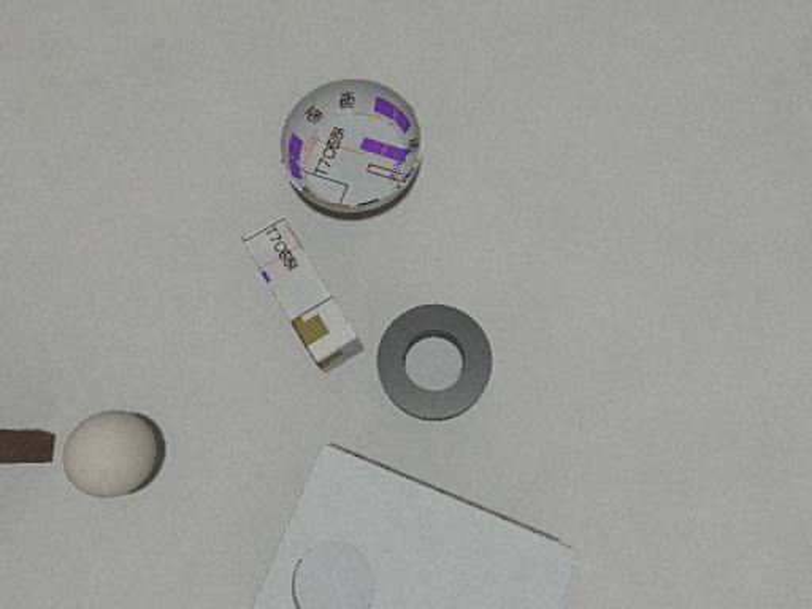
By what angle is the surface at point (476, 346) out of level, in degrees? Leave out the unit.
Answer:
0
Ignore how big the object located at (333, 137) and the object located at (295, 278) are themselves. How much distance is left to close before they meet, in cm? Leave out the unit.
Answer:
1.8
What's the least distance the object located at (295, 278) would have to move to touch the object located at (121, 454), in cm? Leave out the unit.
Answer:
8.9
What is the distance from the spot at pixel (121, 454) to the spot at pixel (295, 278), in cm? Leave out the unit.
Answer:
11.8
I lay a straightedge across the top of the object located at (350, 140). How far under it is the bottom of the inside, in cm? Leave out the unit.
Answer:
2.2
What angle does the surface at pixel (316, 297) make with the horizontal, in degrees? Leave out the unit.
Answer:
0
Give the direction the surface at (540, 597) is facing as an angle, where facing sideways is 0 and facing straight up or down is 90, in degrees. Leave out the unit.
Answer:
90
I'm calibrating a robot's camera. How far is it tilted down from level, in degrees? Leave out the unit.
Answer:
75
